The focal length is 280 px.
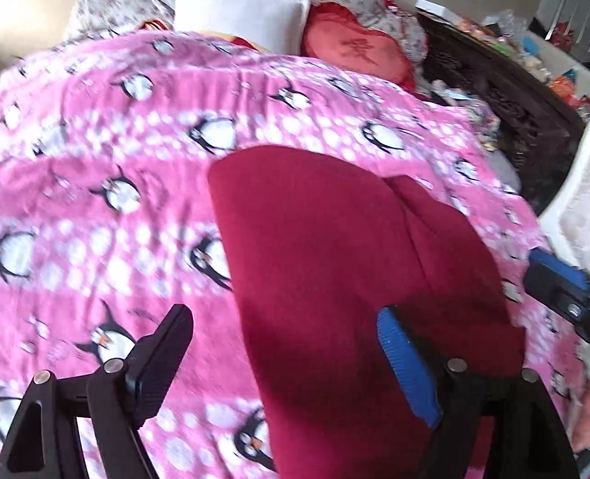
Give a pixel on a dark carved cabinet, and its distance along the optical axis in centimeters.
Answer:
(506, 90), 72.4 centimeters

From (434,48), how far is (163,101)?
1.351 m

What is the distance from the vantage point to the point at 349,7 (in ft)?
2.390

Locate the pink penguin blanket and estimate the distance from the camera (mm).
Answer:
[83,208], 194 mm

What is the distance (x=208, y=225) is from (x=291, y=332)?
128 mm

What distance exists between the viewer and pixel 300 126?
0.292 metres

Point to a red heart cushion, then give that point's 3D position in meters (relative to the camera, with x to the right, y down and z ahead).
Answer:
[356,49], at (0.202, -0.603, 0.725)

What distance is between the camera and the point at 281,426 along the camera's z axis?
0.378ft

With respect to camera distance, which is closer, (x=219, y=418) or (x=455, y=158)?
(x=219, y=418)

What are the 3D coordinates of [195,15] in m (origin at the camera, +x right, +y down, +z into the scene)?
(-0.276, -0.634, 0.565)

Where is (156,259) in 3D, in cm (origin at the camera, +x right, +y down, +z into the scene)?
(-10.6, 1.6, 19.5)

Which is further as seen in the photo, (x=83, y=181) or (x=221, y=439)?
(x=83, y=181)

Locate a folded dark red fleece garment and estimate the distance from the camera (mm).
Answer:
[347,290], 152 mm

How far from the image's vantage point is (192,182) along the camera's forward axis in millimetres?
244

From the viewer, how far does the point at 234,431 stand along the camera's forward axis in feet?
0.463

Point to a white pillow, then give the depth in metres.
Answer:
(238, 17), 0.582 metres

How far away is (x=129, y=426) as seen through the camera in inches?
1.83

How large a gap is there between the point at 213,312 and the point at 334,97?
30.2cm

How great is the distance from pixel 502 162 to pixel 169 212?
0.893m

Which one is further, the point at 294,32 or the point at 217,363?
the point at 294,32

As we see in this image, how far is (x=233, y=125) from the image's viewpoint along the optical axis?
0.905ft

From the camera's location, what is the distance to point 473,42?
2.569 ft
